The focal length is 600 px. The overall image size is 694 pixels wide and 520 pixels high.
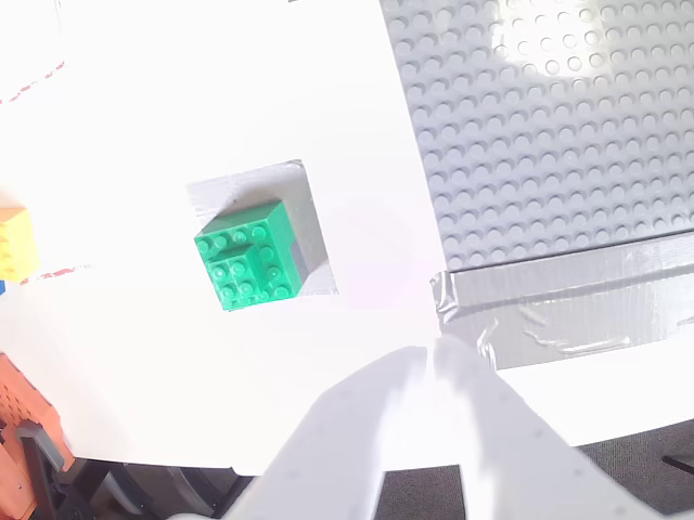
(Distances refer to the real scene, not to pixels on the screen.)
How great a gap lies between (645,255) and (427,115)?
0.322 ft

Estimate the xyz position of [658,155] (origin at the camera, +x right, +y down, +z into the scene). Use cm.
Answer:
(10.0, -3.0, 19.0)

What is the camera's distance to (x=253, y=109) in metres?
0.21

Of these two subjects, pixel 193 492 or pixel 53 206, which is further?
pixel 193 492

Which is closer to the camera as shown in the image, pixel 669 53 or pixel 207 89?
pixel 669 53

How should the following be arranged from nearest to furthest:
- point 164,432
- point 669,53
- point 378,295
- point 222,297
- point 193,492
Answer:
point 669,53 → point 222,297 → point 378,295 → point 164,432 → point 193,492

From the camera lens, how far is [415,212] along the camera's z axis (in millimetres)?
215

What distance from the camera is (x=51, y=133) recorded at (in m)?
0.22

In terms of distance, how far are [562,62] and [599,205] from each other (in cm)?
5.4

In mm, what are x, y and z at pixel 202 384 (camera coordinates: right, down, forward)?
(-85, 70, 264)

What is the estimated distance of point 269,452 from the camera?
276 mm

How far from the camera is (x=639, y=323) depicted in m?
0.22

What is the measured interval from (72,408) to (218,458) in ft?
0.33

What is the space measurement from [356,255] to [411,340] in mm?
42

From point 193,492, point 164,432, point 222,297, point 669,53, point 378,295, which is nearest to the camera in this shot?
point 669,53

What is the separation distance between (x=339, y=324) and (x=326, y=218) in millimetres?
46

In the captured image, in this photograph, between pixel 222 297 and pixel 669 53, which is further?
pixel 222 297

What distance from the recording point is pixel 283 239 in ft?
0.70

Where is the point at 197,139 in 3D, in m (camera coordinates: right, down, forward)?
(-0.070, -0.038, 0.216)

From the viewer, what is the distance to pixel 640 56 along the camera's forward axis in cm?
17.7

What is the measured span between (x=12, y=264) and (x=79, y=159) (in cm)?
6.5

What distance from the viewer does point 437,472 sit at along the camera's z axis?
1096 millimetres

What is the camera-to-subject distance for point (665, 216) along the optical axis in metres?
0.20
